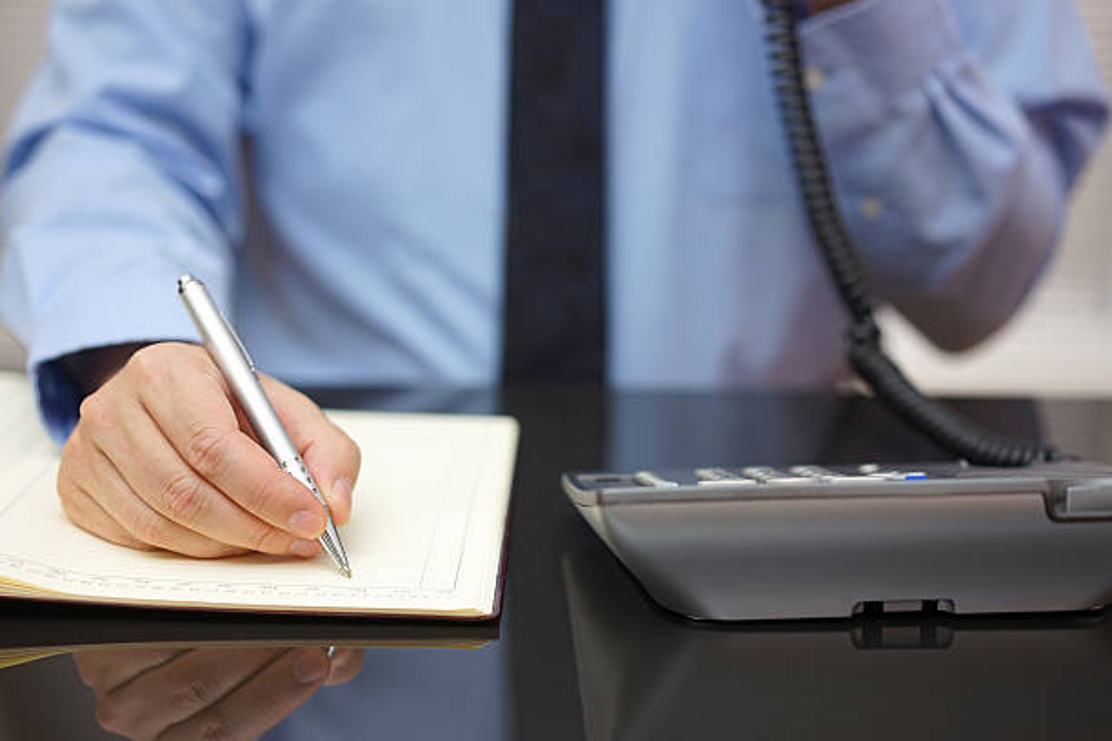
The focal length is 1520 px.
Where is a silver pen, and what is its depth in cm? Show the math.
Position in the image: (255, 400)
Opposite edges: (182, 276), (349, 578)
Size in pixels = √((349 − 182)² + (578 − 276)²) = 345 px
Physical size ≈ 12.3 cm
Depth = focal length × physical size / size in pixels = 1520 × 12.3 / 345 = 54.2 cm
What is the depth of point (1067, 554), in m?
0.495
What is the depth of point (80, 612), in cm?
48.6
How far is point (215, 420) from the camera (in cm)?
51.4
